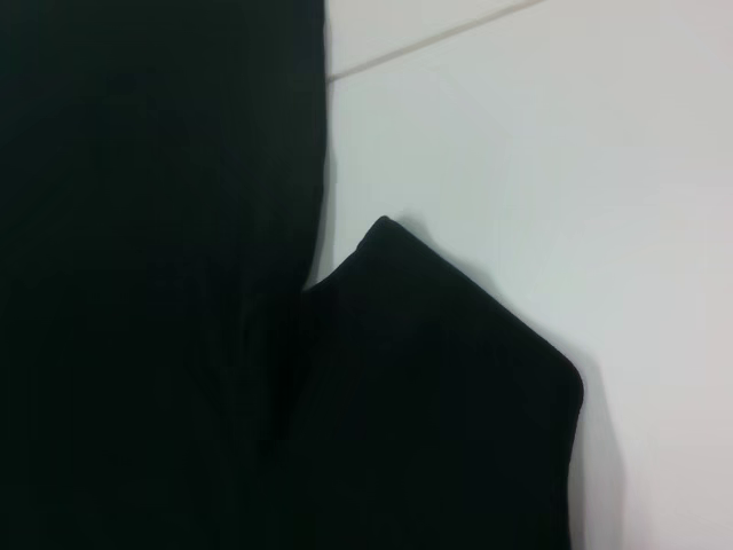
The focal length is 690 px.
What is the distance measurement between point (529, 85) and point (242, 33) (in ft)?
0.587

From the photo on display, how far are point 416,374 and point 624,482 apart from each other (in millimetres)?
80

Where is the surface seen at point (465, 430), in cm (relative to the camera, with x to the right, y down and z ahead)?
(3.2, 5.3, 24.2)

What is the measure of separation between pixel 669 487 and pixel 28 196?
1.239 ft

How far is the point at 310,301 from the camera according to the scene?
0.293m

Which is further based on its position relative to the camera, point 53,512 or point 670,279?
point 53,512

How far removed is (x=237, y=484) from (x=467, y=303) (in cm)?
11.5

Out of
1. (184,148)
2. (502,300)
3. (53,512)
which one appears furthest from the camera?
(184,148)

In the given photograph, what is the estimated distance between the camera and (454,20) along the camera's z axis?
32.1 centimetres

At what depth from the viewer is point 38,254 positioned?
0.393 m

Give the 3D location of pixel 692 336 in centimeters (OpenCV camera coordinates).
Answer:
(10.1, 1.9, 22.1)

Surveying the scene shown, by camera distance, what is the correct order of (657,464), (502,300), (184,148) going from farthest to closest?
1. (184,148)
2. (502,300)
3. (657,464)

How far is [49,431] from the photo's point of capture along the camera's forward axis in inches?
13.03

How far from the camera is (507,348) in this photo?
0.247 metres

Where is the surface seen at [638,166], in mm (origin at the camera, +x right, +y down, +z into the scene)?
(96, -40, 252)

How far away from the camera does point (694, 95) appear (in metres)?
0.254

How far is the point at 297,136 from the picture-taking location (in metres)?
0.338

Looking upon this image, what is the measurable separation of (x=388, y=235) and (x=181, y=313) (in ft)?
0.353

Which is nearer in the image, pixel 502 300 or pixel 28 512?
pixel 502 300

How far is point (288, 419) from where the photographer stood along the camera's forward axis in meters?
0.275

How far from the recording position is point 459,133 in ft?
0.967

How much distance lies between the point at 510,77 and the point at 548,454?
0.516 feet

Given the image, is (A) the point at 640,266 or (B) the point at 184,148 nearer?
(A) the point at 640,266
